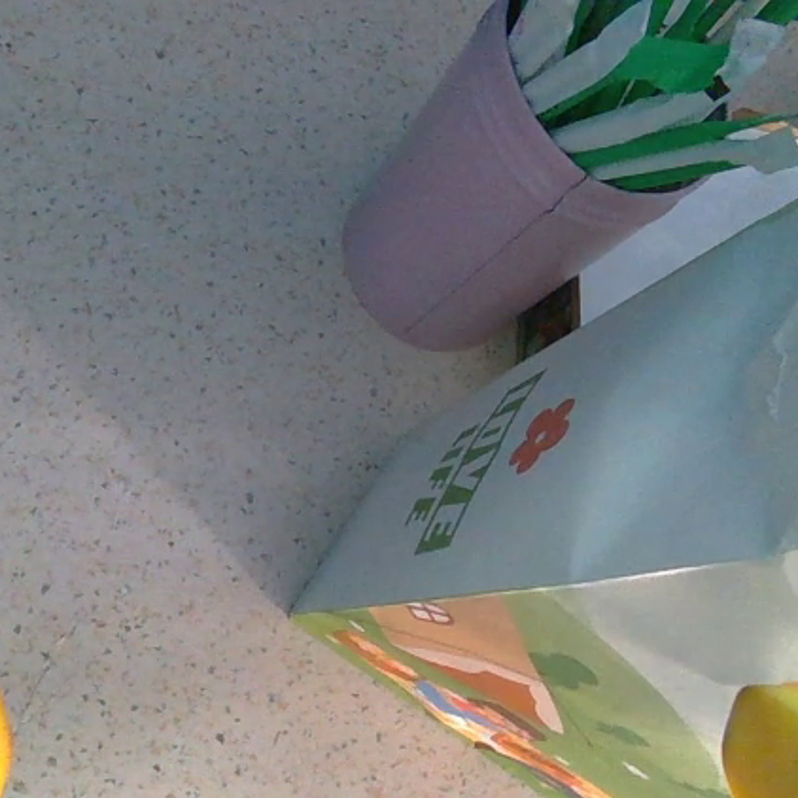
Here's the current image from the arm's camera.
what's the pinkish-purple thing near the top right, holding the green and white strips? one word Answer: cup
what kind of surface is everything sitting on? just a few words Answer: a pale speckled countertop
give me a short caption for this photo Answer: printed paper packaging beside a pinkish cup
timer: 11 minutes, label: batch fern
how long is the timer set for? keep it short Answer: 11 minutes
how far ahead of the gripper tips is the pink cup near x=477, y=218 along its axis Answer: 23.5 cm
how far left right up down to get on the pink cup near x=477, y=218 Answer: 4.3 cm to the right, 2.3 cm up
